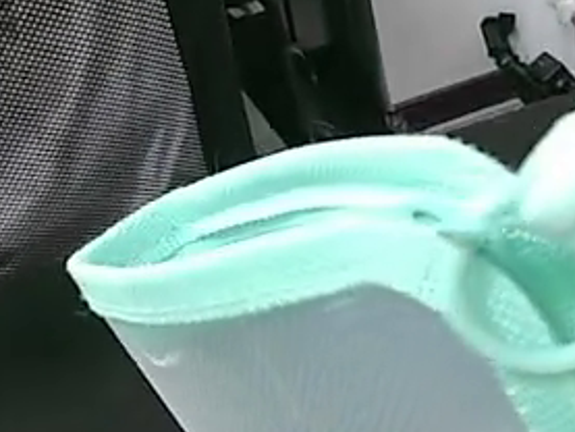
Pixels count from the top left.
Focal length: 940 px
[request] the depth at the surface at x=113, y=399? Answer in meters. Just the number.
[reply] 0.534
[request] the depth at the surface at x=73, y=48? Answer in meters. Just the number.
[reply] 0.657
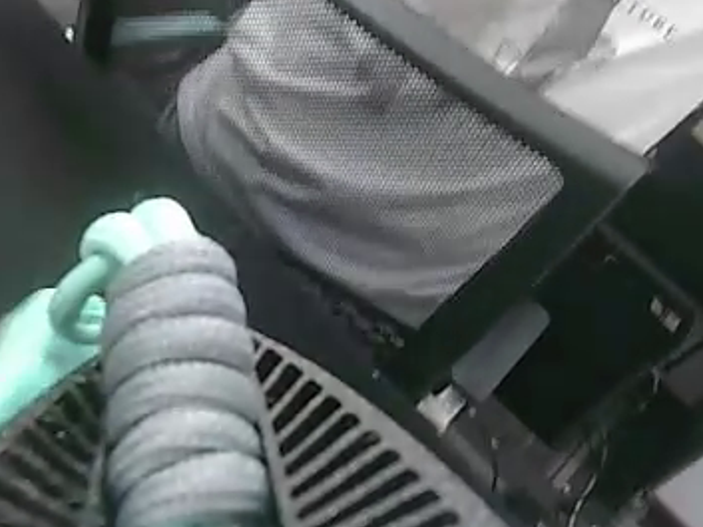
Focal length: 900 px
[request] the depth at the surface at x=311, y=502? Answer in meters. Just the number.
[reply] 0.094
[request] the depth at the surface at x=94, y=112? Answer in meters. Just the number.
[reply] 0.538
